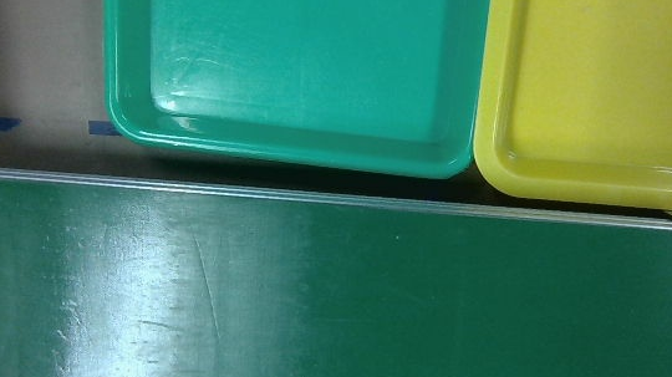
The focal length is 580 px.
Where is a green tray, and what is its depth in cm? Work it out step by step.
Position in the image: (324, 46)
Edges: (106, 52), (482, 52)
Span in the image = 482 - 106 = 376 px
Real span ≈ 24.4 cm
Depth = focal length * real span / span in the image = 580 * 24.4 / 376 = 37.6 cm
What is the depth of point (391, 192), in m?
0.418
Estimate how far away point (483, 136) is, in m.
0.377
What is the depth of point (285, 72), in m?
0.397
